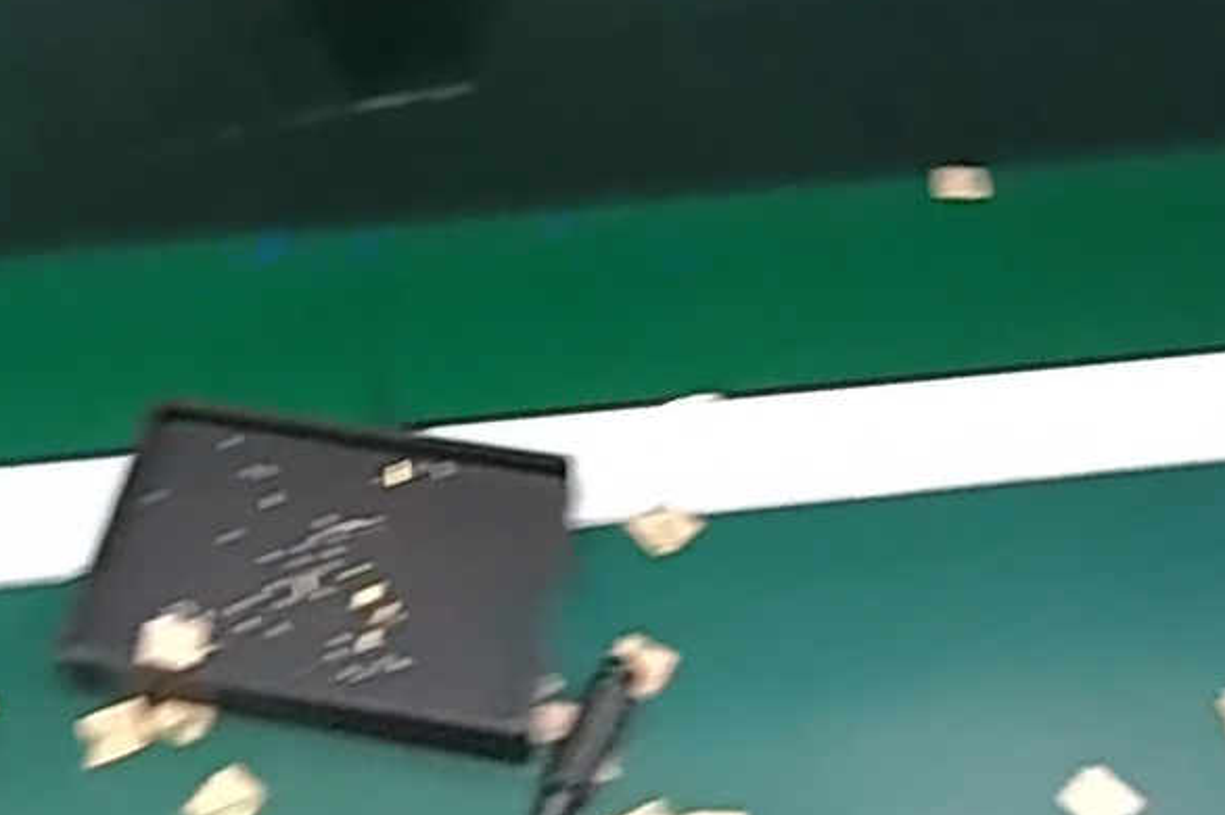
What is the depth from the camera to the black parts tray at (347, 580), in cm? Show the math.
Edge pixels: (103, 530), (557, 608)
Real size across the line of sight ≈ 13.9 cm
Apparent size = √((557 - 103)² + (608 - 530)²) = 461 px
Focal length ≈ 1490 px
Depth = focal length × real size / apparent size = 1490 × 13.9 / 461 = 44.9 cm
